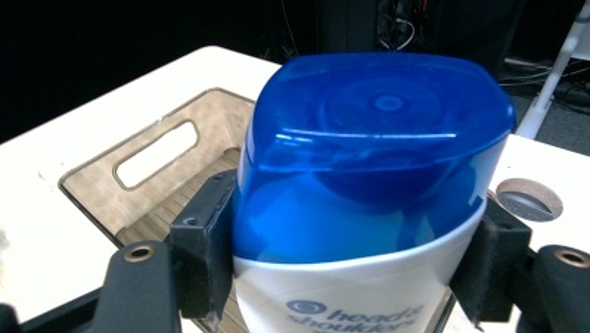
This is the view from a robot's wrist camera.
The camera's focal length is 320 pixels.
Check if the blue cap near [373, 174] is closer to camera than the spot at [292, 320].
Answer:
Yep
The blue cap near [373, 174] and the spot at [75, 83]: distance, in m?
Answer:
1.023 meters
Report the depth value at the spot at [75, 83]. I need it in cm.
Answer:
85.8 centimeters
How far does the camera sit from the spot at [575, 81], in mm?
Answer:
1403 millimeters
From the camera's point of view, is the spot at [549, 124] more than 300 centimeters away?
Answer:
Nope
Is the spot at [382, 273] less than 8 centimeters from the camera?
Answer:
Yep
